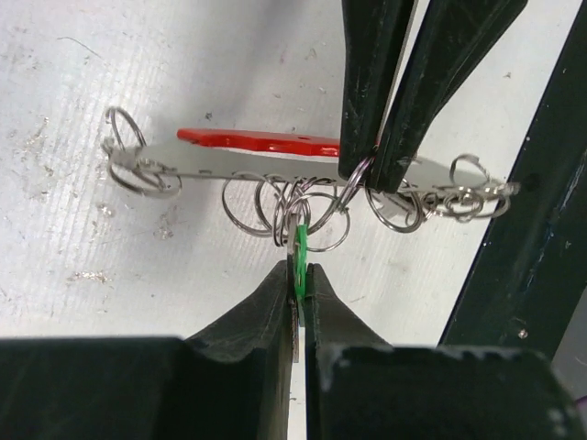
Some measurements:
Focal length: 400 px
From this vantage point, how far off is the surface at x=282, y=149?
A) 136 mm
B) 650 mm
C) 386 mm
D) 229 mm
D) 229 mm
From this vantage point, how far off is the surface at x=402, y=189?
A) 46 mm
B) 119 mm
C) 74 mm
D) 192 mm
B) 119 mm
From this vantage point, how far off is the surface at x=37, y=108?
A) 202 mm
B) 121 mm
A) 202 mm
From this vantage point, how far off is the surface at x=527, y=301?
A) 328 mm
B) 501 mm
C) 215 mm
A) 328 mm
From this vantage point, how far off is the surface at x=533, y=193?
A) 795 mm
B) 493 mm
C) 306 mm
C) 306 mm
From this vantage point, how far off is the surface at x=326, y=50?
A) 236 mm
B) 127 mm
A) 236 mm
